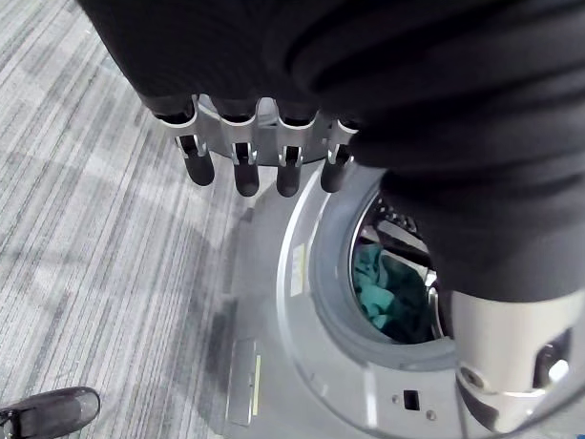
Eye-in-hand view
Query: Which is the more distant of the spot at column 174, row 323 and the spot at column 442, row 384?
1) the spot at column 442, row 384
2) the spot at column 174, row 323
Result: 2
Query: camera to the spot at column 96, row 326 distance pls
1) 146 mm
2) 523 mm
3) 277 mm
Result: 2
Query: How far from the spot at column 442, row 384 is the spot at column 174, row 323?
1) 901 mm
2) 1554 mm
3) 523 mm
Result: 3
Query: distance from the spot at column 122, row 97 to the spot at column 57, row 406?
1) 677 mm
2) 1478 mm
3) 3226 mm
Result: 1
